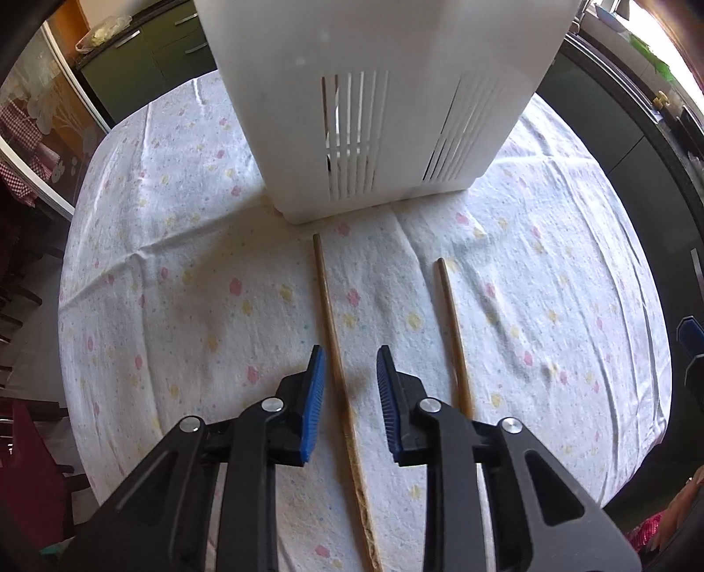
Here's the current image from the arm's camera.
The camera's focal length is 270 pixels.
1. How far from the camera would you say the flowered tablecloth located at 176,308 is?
14.0cm
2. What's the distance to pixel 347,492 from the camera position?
11.2cm
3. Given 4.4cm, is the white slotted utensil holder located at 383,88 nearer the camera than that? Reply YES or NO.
NO
